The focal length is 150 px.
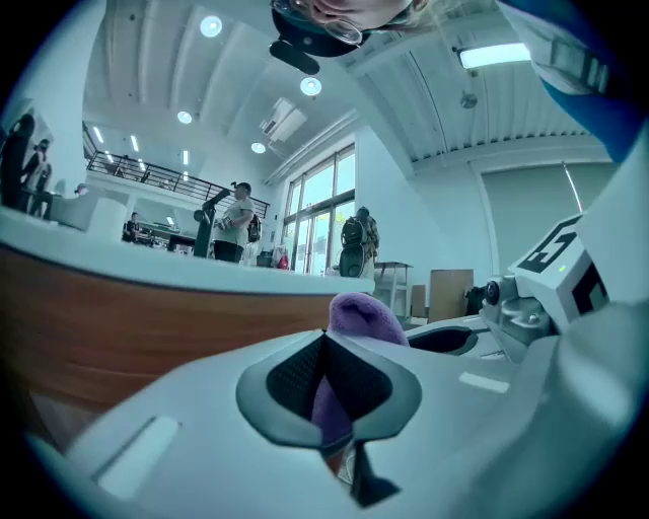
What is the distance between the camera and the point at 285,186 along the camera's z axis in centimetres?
613.8

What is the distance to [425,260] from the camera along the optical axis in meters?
2.220

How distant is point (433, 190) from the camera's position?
7.263 ft

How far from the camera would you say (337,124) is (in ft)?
12.326

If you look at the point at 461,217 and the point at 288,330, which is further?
the point at 461,217

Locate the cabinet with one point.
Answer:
(122, 324)

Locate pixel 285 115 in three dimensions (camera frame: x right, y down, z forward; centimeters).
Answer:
(-119.9, -434.8, 372.6)

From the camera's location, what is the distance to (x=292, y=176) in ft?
19.674

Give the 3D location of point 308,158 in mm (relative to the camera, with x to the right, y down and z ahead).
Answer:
(-558, -3531, 5113)

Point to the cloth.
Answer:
(362,316)

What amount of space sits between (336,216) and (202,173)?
5539 millimetres

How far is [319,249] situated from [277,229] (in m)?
2.404

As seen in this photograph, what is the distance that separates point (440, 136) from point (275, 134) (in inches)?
201.34

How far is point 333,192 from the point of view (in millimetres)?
4423

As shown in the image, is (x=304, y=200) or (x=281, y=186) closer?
(x=304, y=200)

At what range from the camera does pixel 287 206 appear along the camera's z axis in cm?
615.6

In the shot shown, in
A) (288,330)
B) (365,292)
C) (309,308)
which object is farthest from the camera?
(365,292)

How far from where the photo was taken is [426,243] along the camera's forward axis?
2241mm

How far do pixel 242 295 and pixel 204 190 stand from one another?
701.3 cm
